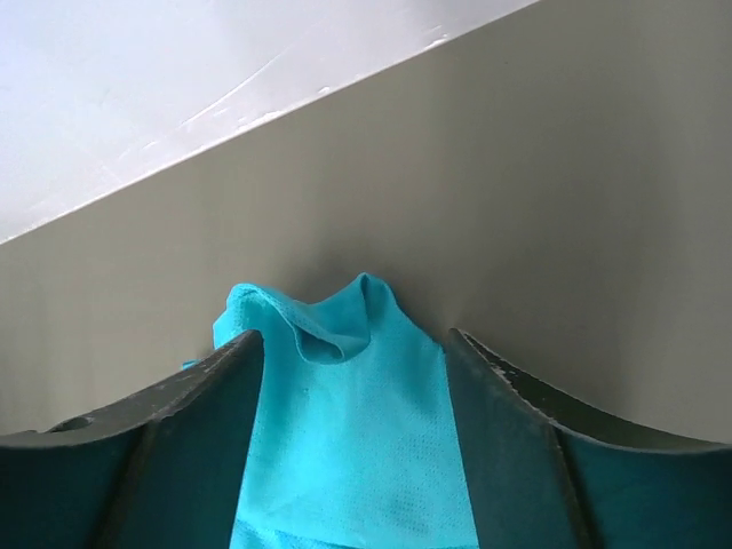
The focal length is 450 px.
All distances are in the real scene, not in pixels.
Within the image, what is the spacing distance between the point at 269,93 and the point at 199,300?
107mm

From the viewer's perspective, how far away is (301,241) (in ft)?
0.62

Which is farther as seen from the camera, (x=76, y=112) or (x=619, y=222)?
(x=76, y=112)

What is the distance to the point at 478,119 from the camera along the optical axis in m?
0.15

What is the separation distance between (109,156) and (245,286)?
124 mm

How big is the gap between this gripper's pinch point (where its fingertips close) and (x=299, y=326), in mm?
21

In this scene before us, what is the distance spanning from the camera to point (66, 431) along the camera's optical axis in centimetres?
6.8

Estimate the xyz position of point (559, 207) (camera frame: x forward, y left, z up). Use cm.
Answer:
(13.2, -5.8, 2.1)

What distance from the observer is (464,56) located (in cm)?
14.9

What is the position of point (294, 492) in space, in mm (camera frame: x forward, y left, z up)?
(180, 29, -86)

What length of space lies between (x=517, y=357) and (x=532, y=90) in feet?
0.27

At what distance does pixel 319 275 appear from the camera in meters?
0.18

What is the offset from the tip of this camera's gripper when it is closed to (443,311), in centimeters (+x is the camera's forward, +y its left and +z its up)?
(0.4, -3.0, 0.9)

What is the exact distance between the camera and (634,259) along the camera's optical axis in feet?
0.40

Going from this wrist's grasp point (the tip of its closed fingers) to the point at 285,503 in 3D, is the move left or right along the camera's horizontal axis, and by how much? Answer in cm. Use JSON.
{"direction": "left", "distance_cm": 2.9}

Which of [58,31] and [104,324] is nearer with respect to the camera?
[58,31]

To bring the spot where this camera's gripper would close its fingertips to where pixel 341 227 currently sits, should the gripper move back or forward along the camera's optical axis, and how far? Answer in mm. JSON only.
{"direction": "forward", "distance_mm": 28}

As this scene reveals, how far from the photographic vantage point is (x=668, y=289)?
0.385 ft

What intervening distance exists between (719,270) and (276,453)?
0.534ft

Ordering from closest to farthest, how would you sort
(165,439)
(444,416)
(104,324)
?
1. (165,439)
2. (444,416)
3. (104,324)

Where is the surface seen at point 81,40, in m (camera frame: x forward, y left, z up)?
(0.139, 0.089, 0.075)

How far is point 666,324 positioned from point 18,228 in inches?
16.02

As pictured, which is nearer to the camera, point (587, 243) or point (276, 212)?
point (587, 243)

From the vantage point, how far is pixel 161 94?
174mm

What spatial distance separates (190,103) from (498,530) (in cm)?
18.3

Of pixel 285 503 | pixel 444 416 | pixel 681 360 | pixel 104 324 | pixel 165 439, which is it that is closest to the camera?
pixel 165 439

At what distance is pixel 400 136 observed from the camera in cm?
16.2
